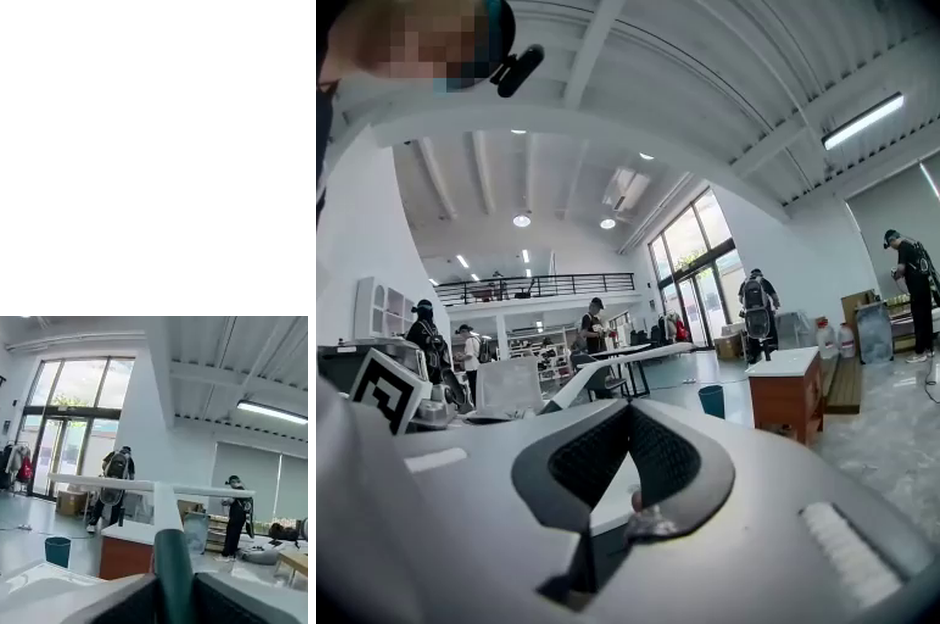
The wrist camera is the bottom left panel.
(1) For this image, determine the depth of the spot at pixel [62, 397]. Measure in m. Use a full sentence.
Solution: The distance from the camera to the spot at pixel [62, 397] is 4.93 m.
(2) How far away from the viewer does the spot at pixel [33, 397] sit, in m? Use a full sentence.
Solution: The depth of the spot at pixel [33, 397] is 5.11 m.
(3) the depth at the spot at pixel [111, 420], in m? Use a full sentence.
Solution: The spot at pixel [111, 420] is at a depth of 4.60 m.
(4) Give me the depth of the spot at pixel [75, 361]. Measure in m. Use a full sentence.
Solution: Looking through the camera, the spot at pixel [75, 361] is about 5.05 m away.
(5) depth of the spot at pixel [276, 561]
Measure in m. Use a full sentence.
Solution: The estimated depth of the spot at pixel [276, 561] from the camera is 2.80 m.
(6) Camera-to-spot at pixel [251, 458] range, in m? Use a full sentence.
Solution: In camera coordinates, the spot at pixel [251, 458] has a depth of 3.88 m.
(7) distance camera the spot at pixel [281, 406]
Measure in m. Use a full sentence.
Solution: Measured from the camera, the spot at pixel [281, 406] is 2.52 m away.
